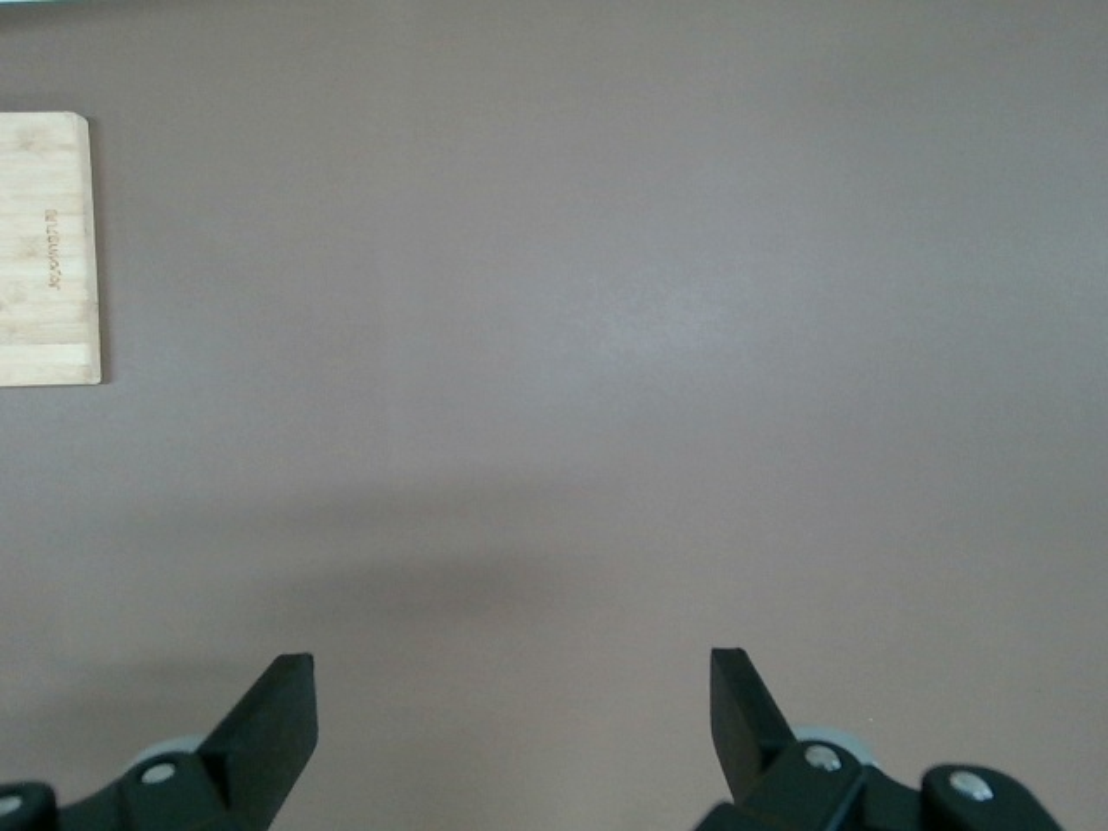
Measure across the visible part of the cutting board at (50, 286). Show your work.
True span ≈ 23.6 cm
Edges: (50, 113), (50, 383)
Span in the image = 383 - 113 = 270 px
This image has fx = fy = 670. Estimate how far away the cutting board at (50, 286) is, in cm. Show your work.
Distance = focal length * true span / span in the image = 670 * 23.6 / 270 = 58.6 cm
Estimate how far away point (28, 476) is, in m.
0.611
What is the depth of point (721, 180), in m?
0.604
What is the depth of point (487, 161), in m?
0.602
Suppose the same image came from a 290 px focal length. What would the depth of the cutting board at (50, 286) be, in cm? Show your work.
Distance = focal length * true span / span in the image = 290 * 23.6 / 270 = 25.3 cm
